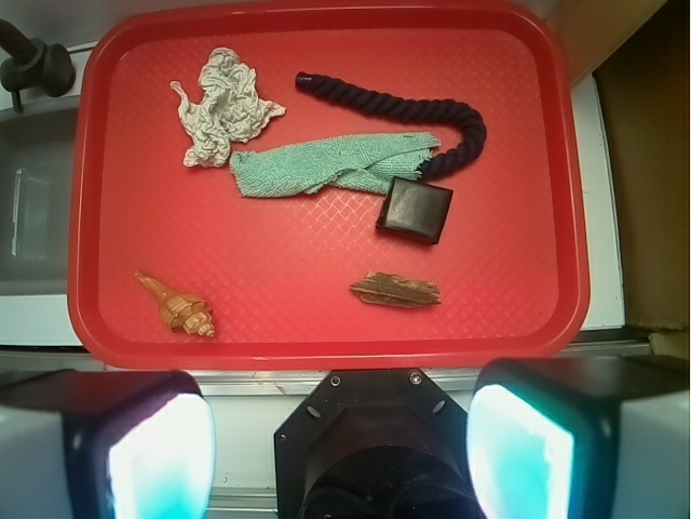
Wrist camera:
The surface at (383, 141) — depth? A rough figure will do. Don't use digits.
Eleven inches
Depth reading at the red tray at (293, 250)? A rough figure will do. Don't use digits.
Eleven inches
What distance separates the red tray at (293, 250) from the surface at (642, 172)? A rough figure will do. Don't use digits.
Eleven inches
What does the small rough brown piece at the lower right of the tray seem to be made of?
Wood or bark
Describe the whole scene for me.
Several small items are spread out on a tray seen from above, including a crumpled pale cloth, a folded green cloth, a dark twisted rope, a black box-like object, a spiral shell and a rough brown piece of wood or bark. Part of a grey sink and a dark tap show on the left. Parts of a gripper with glowing pads are at the bottom of the view.
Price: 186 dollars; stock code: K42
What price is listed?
The listed price is 186 dollars.
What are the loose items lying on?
A red textured tray
